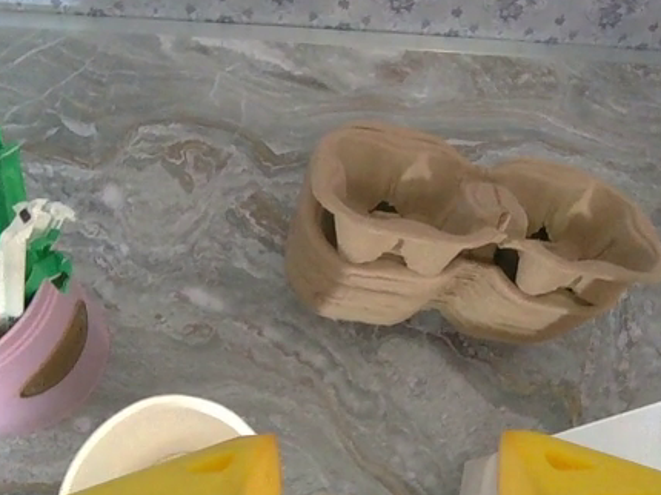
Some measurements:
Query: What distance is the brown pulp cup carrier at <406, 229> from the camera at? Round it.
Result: 30 cm from the camera.
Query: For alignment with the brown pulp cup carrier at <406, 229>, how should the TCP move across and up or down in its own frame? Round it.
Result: Move 1 cm to the right and 6 cm down.
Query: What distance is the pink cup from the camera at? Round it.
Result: 31 cm from the camera.
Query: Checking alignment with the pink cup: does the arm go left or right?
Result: Left, that's it.
